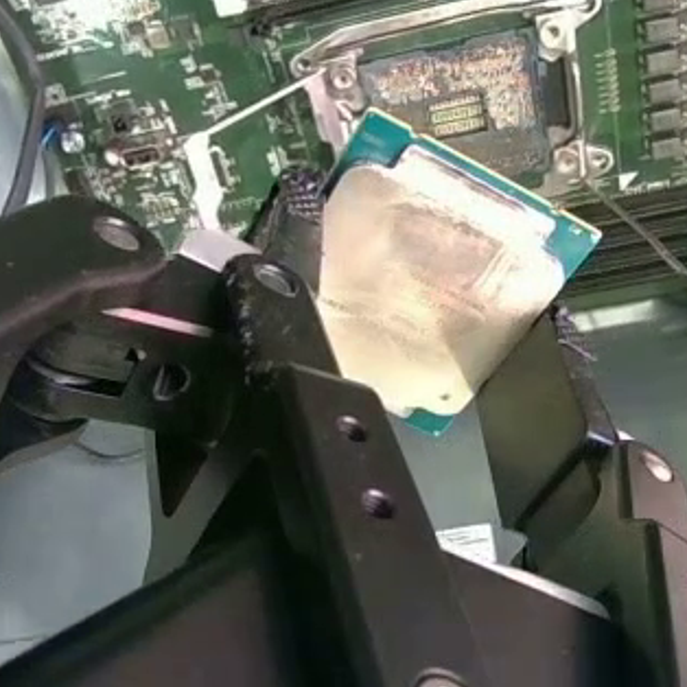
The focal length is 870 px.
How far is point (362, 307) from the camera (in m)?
0.150
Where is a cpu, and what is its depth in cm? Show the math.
Pixel: (432, 278)
Endpoints: (320, 222), (522, 336)
Apparent span = √((522 − 320)² + (336 − 222)²) = 232 px
Real span ≈ 4.1 cm
Distance from the camera = focal length × real span ÷ apparent span = 870 × 4.1 ÷ 232 = 15.4 cm
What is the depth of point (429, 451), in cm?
30.4
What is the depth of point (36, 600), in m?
0.288
